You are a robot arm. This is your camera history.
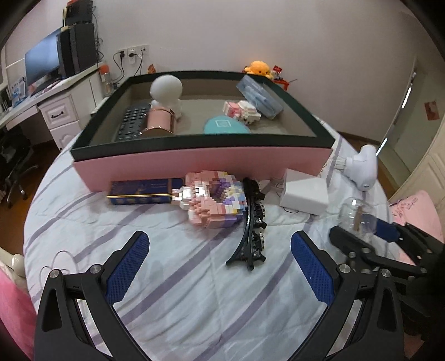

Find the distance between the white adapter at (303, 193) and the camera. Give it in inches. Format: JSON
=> {"result_in": 6.1}
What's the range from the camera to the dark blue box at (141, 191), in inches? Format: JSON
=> {"result_in": 5.9}
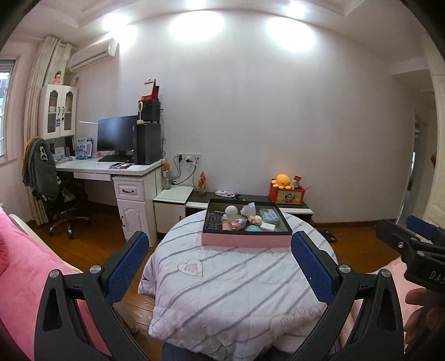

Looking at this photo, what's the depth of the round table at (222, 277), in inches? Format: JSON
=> {"result_in": 14.7}
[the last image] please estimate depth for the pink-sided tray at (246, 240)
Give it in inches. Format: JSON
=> {"result_in": 19.4}
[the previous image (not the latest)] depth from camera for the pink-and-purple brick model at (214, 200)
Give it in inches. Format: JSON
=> {"result_in": 5.6}
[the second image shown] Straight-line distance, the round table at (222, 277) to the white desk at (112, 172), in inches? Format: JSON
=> {"result_in": 50.7}
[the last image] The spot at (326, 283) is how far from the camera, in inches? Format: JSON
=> {"result_in": 2.5}
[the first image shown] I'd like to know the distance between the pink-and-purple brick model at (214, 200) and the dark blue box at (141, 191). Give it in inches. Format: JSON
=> {"result_in": 2.7}
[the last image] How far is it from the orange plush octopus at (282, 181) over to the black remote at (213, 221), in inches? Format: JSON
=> {"result_in": 44.9}
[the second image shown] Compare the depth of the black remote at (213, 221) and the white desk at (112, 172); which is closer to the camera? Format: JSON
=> {"result": "black remote"}
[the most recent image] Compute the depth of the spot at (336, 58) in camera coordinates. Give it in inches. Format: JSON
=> {"result_in": 50.8}
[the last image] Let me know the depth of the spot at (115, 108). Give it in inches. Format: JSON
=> {"result_in": 63.1}
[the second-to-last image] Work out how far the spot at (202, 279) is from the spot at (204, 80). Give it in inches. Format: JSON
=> {"result_in": 13.1}
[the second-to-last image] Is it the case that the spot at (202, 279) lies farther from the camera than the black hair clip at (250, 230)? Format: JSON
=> {"result": false}
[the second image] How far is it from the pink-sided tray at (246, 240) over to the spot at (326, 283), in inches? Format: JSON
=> {"result_in": 17.7}
